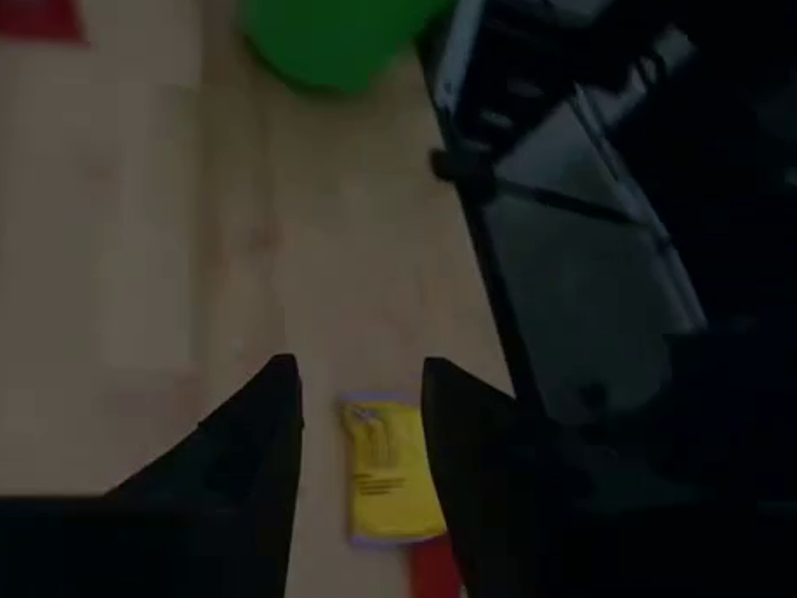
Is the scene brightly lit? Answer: No, the scene is quite dark.
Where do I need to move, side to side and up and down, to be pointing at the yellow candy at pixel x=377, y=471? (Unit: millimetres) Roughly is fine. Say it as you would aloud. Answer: right: eighteen millimetres, then down: one hundred sixteen millimetres
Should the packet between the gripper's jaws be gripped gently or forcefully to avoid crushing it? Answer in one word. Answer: Gently
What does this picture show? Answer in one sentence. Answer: A dim view past a gripper's two dark jaws shows a small yellow packet on a wooden surface, with a green object at the top, bits of red at the edges and dark equipment on the right.
